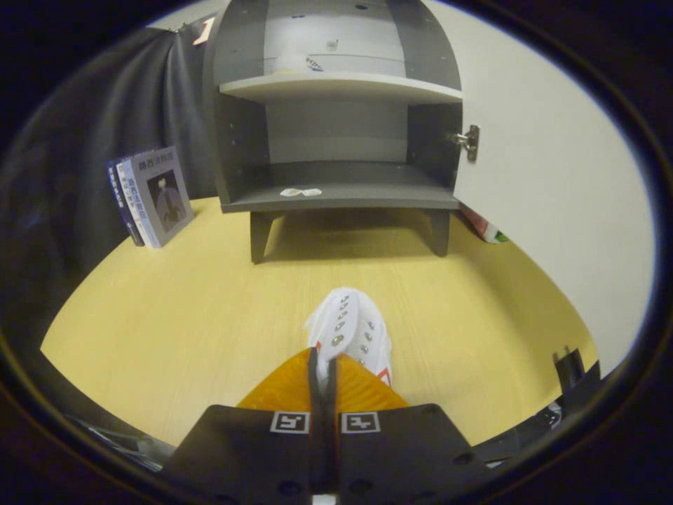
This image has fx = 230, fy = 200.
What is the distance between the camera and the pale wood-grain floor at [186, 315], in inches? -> ~10.6 inches
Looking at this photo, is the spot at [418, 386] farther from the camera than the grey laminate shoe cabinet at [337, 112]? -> no
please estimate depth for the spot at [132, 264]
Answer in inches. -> ~14.4 inches
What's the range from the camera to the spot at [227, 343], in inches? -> ~9.5 inches
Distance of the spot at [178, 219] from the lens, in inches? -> ~18.6 inches
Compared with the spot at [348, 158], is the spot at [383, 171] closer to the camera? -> yes
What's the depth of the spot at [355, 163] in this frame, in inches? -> ~19.2 inches
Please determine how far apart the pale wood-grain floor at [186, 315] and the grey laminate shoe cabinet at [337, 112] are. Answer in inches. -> ~21.9 inches
